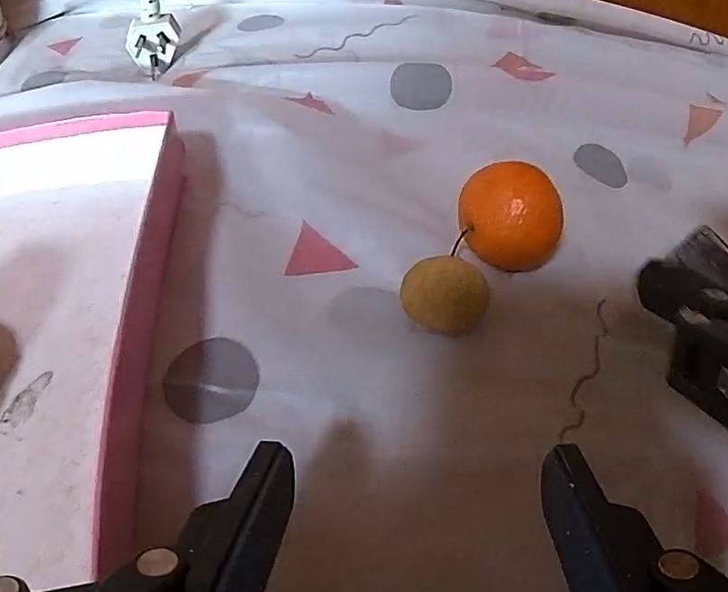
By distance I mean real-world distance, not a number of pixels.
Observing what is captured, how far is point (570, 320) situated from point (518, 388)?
0.040 m

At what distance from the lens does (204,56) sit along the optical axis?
304 mm

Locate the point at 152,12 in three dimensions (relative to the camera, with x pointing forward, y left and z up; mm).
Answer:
(277, 125, 163)

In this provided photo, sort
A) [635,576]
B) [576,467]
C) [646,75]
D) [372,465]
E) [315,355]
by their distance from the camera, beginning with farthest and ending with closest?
[646,75]
[315,355]
[372,465]
[576,467]
[635,576]

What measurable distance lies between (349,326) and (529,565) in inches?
3.74

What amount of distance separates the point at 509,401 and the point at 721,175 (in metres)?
0.216

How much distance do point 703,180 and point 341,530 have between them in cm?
26.7

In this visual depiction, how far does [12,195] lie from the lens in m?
0.216

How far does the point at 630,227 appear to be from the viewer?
23.6 cm

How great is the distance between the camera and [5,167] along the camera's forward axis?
0.687 feet

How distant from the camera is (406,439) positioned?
0.160m

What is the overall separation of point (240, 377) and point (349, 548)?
0.202ft

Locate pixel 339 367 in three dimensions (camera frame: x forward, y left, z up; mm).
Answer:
(174, 8, -23)

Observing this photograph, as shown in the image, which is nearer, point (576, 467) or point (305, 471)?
point (576, 467)

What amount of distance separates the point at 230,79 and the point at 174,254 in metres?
0.121

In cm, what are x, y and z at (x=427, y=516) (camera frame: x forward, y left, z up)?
(14.5, -1.7, -6.1)

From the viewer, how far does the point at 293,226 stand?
0.213m

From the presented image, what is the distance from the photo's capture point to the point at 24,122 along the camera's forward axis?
0.237m

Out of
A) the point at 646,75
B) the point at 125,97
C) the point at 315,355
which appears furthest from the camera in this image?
the point at 646,75

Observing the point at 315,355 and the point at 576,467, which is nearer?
the point at 576,467

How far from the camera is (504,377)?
7.02 inches

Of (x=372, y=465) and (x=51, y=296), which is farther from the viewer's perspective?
(x=51, y=296)

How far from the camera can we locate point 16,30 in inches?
13.71
